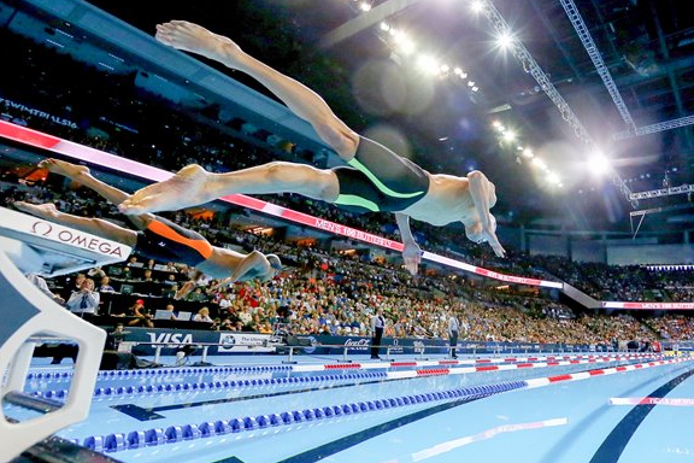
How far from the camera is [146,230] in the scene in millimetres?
2849

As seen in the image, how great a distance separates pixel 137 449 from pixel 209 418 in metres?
0.94

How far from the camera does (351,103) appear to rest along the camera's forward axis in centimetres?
1831

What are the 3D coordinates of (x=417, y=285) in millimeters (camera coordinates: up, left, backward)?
(-3213, -4228, -24209)

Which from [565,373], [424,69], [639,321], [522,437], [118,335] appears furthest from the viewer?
[639,321]

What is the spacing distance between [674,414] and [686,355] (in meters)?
21.8

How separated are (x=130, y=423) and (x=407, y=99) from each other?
16.6 m

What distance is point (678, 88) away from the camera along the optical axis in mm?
13248

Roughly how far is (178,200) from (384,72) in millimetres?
15475

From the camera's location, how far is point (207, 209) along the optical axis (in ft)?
66.7

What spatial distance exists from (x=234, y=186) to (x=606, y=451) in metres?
3.62

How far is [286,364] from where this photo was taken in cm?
791

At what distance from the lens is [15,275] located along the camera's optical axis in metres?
1.40

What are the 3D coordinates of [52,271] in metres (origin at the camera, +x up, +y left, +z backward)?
(-0.20, 1.44, -1.96)

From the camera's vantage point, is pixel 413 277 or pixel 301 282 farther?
pixel 413 277

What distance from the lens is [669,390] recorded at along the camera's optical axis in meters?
7.79

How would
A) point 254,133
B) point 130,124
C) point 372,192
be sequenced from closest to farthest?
point 372,192, point 130,124, point 254,133

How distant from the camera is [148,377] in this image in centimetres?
555

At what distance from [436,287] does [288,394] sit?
69.9 ft

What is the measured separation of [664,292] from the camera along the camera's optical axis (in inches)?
1345

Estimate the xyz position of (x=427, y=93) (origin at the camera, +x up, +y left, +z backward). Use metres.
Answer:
(5.69, -3.30, -16.60)

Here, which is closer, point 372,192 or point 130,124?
point 372,192

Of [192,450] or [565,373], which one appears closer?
[192,450]
